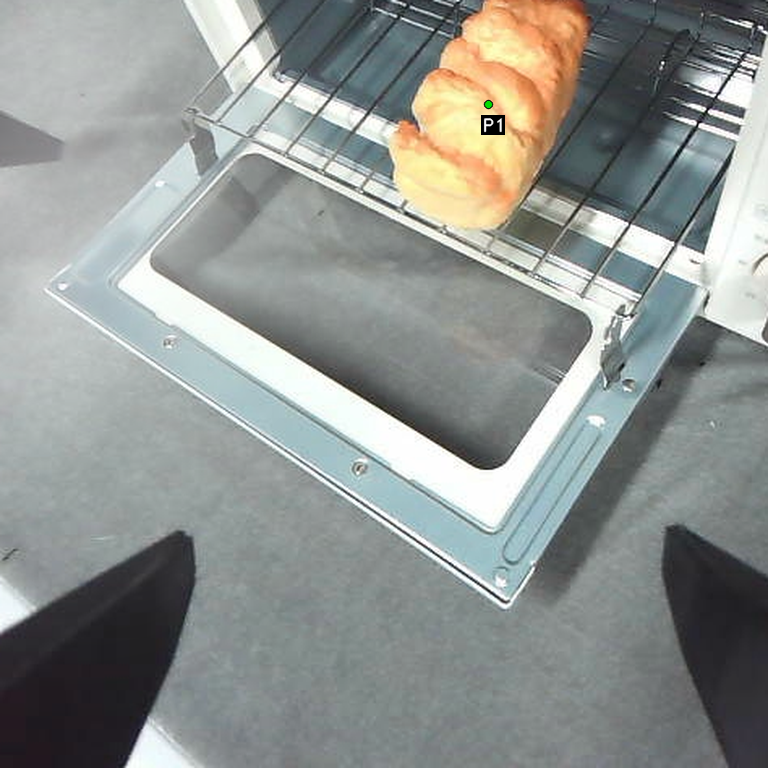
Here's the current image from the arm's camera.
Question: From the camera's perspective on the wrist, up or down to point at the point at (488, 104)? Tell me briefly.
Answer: Move the hand up.

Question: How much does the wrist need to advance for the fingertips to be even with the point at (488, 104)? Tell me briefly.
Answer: Looks like 20.1 cm.

